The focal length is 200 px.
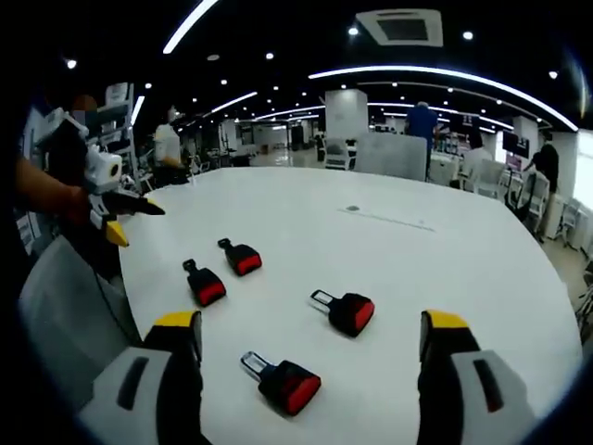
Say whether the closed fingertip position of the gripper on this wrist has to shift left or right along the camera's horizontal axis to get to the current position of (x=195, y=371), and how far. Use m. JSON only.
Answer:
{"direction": "left", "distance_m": 0.054}

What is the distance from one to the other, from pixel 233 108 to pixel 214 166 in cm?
243.4

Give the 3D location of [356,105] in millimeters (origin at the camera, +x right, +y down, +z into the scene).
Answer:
(1451, -3388, 4501)

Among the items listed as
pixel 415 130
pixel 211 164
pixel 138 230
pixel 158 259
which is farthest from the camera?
pixel 211 164

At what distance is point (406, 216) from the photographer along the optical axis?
1.703 ft

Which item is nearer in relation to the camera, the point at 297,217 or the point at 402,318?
the point at 402,318

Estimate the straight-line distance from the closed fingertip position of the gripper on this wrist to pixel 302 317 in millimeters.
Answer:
133

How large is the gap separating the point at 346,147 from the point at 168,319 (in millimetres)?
3287

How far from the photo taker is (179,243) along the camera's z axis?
0.447 meters

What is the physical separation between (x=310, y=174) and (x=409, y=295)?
947mm

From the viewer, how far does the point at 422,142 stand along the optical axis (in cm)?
91.9

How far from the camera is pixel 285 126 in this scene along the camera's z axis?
5.797m

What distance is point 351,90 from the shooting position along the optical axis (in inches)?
171.93

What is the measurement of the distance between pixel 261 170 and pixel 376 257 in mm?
1225

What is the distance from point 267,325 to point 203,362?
0.101 meters

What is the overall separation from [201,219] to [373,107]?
21.788ft

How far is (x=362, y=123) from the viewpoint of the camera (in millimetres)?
4726

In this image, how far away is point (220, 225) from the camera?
52.9cm

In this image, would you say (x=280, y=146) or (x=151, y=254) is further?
(x=280, y=146)

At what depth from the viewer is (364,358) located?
0.179 meters

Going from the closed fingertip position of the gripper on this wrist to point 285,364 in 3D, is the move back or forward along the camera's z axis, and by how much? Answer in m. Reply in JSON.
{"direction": "forward", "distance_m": 0.033}

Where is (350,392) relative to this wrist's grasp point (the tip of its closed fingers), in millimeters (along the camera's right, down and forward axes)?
(44, 107, 17)

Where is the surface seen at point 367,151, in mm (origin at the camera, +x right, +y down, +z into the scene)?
(406, -487, 1136)

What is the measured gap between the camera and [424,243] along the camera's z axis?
38.3 cm

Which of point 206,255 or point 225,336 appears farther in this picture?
point 206,255

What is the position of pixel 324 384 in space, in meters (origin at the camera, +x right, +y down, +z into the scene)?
(0.022, 0.163, 0.155)

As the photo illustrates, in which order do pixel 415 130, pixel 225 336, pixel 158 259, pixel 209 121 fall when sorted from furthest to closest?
pixel 209 121
pixel 415 130
pixel 158 259
pixel 225 336
